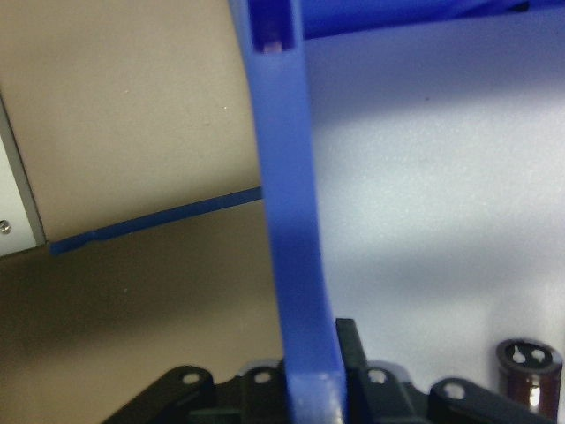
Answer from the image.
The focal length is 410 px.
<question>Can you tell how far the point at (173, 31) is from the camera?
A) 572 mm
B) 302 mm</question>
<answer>B</answer>
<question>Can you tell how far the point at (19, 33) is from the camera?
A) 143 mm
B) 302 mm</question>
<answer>B</answer>
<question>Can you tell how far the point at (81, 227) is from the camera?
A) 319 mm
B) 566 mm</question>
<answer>A</answer>
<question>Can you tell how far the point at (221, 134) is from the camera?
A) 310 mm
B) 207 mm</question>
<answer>A</answer>
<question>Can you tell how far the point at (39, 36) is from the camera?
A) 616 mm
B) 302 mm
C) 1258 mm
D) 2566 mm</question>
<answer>B</answer>
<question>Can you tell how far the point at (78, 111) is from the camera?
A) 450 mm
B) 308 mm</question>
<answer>B</answer>
